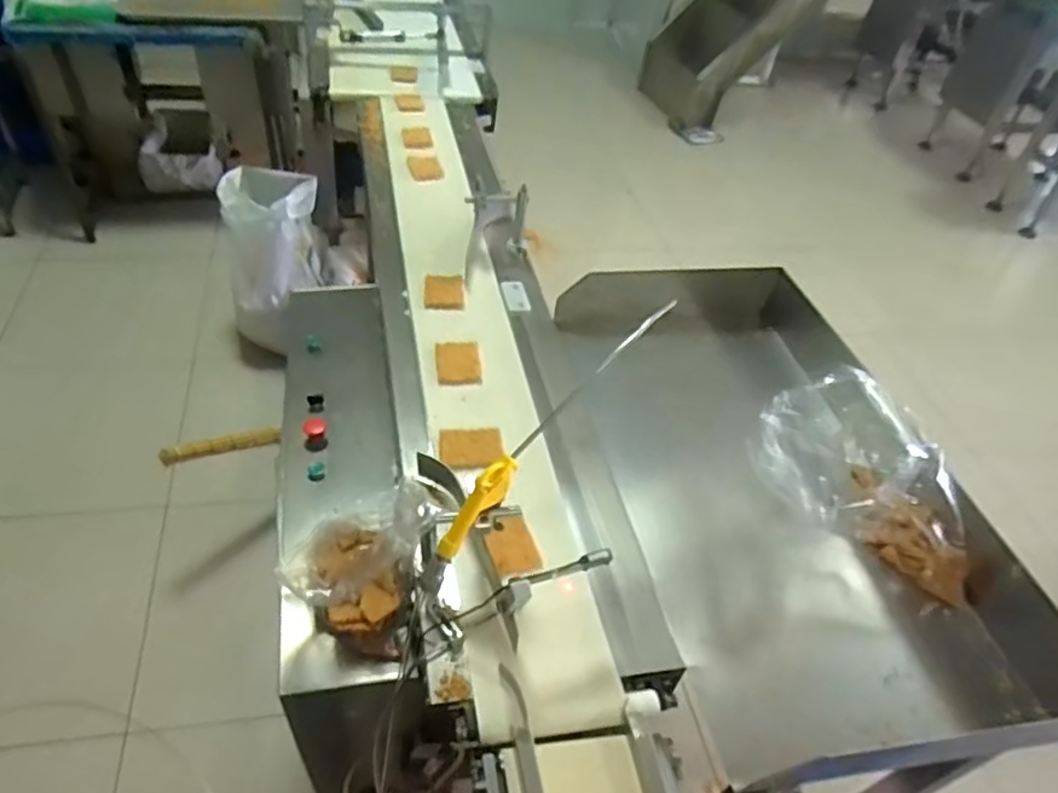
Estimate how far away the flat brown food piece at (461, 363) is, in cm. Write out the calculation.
Edge pixels: (435, 363), (481, 363)
Real span ≈ 7.3 cm
Span in pixels = 481 − 435 = 46 px
Focal length ≈ 700 px
Distance = focal length × real span ÷ span in pixels = 700 × 7.3 ÷ 46 = 111.1 cm
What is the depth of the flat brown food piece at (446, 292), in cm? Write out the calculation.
Edge pixels: (423, 292), (465, 292)
Real span ≈ 7.3 cm
Span in pixels = 465 − 423 = 42 px
Distance = focal length × real span ÷ span in pixels = 700 × 7.3 ÷ 42 = 121.7 cm
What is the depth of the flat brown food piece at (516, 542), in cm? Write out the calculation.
Edge pixels: (495, 514), (520, 576)
Real span ≈ 8.2 cm
Span in pixels = √((520 − 495)² + (576 − 514)²) = 67 px
Distance = focal length × real span ÷ span in pixels = 700 × 8.2 ÷ 67 = 85.7 cm
